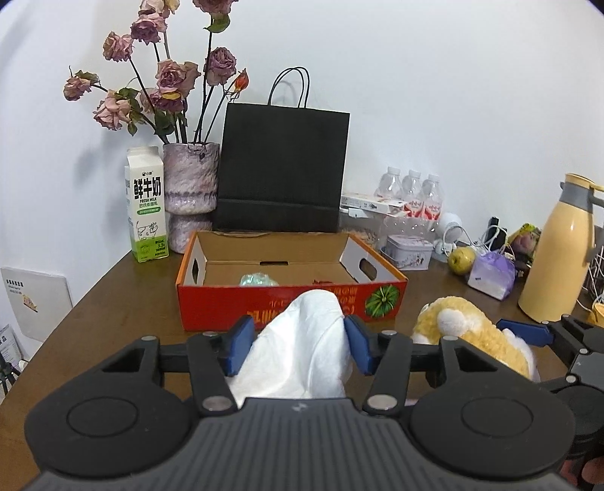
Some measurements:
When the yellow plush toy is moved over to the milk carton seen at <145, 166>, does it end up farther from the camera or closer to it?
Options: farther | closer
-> farther
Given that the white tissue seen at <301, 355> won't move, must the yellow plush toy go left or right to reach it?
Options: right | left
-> left
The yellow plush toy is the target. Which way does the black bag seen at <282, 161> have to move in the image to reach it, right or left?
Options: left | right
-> right
